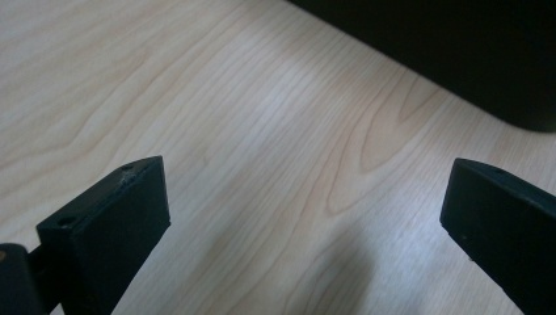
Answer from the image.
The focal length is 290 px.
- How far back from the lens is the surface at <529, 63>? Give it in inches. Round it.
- 5 in
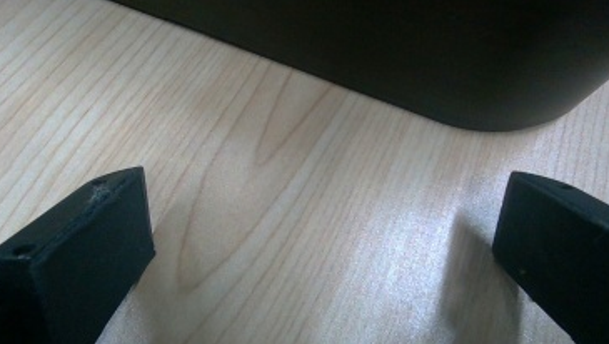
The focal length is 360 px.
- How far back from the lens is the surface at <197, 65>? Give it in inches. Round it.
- 5 in
